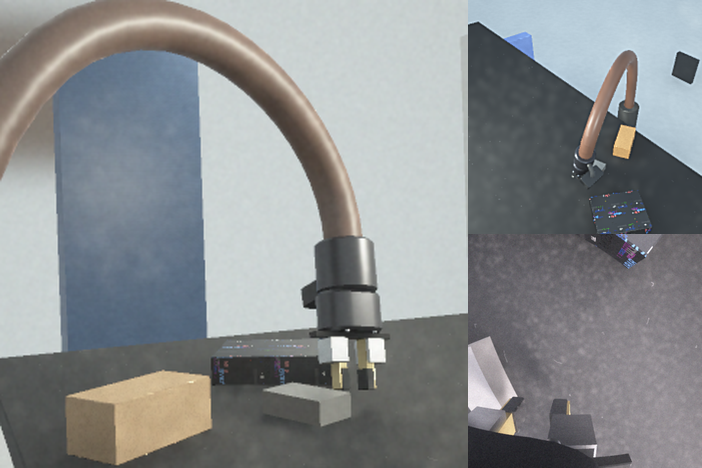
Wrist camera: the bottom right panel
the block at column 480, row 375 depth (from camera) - 0.086 meters
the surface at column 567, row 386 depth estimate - 0.111 meters
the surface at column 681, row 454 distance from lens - 0.150 meters
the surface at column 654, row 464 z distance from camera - 0.158 meters
